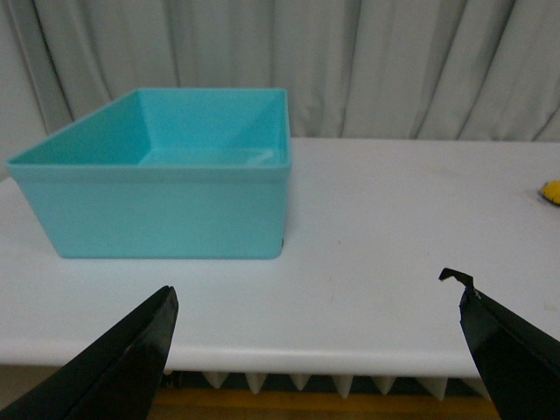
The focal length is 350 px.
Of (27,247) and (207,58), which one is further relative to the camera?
(207,58)

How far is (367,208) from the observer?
1.579 feet

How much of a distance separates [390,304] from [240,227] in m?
0.160

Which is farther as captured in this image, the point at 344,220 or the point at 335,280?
the point at 344,220

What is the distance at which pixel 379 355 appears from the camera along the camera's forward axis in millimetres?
276

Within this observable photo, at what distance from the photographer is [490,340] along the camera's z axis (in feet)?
0.282

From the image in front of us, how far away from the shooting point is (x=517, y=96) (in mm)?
609

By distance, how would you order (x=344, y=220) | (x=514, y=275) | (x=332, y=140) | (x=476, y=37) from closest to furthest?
1. (x=514, y=275)
2. (x=344, y=220)
3. (x=476, y=37)
4. (x=332, y=140)

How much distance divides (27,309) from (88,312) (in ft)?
0.184

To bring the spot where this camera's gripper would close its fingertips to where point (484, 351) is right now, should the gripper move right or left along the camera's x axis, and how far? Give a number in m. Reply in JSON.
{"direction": "right", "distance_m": 0.043}

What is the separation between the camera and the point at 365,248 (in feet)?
1.306

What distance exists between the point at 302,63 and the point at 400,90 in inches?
6.96

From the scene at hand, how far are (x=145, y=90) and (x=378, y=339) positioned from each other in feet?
1.687

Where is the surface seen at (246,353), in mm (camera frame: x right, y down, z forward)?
(-26, 109, 275)

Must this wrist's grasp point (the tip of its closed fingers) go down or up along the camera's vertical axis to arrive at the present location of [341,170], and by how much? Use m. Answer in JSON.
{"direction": "up", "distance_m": 0.097}

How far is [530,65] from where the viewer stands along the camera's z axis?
579 millimetres

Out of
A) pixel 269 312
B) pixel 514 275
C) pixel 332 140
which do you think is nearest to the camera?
pixel 269 312

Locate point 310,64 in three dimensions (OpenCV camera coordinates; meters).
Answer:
(0.052, -0.255, 0.588)

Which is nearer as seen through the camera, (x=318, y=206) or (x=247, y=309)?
(x=247, y=309)

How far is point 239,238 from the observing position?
355 mm

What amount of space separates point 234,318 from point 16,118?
0.499m

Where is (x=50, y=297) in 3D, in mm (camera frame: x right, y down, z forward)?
(-215, 77, 325)

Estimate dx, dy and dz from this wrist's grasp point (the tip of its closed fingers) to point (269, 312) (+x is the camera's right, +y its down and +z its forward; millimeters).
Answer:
(-18, 66, 209)

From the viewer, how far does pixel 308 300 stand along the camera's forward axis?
32.4cm

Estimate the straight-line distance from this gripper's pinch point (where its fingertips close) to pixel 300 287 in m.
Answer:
0.242

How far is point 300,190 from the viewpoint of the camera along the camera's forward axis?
515mm

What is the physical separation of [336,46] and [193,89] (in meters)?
0.244
